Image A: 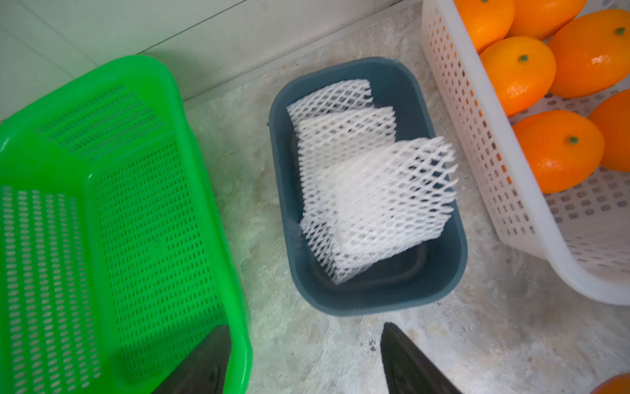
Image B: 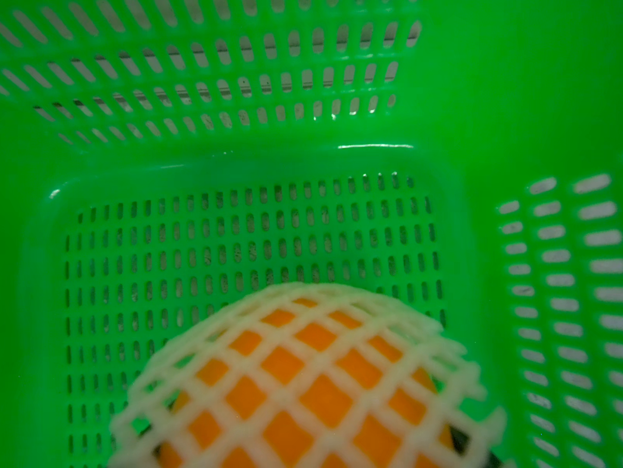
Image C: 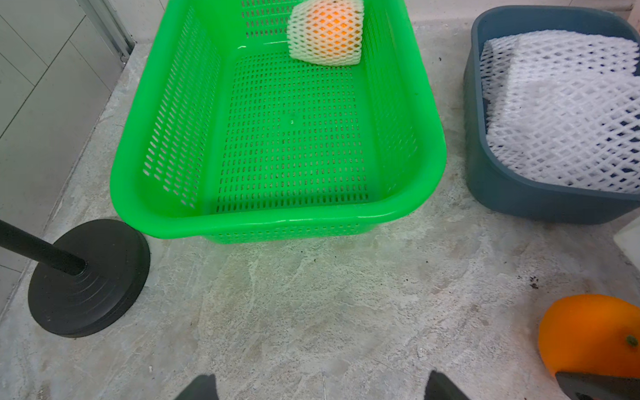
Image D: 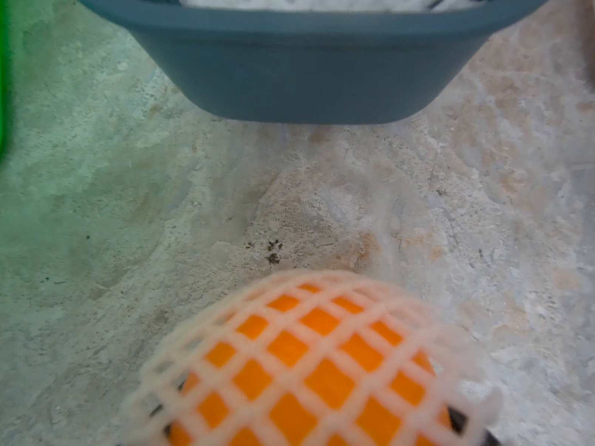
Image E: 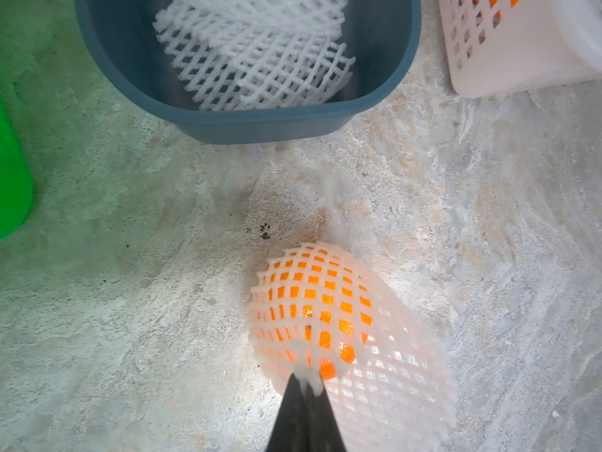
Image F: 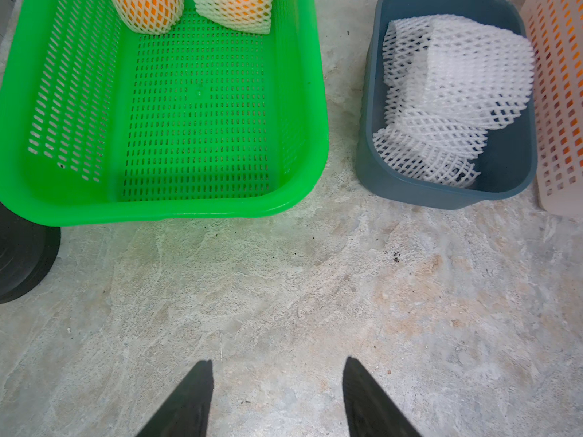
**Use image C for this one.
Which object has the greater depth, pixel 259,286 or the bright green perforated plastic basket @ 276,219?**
pixel 259,286

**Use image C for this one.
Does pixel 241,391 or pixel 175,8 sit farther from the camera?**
pixel 175,8

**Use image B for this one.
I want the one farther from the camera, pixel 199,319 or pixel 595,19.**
pixel 199,319

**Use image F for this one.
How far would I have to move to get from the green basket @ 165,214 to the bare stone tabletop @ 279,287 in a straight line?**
5.3 in

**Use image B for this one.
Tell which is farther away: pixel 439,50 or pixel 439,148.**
pixel 439,148

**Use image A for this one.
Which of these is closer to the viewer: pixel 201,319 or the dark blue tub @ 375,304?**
the dark blue tub @ 375,304

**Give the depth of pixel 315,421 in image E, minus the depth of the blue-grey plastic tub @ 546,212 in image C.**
-7.8 in

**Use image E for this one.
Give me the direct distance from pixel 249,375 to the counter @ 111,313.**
4.0 in

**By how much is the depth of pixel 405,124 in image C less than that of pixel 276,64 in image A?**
3.1 in

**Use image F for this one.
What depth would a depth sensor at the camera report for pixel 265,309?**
9.8 in

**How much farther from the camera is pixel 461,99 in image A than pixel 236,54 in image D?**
6.2 in

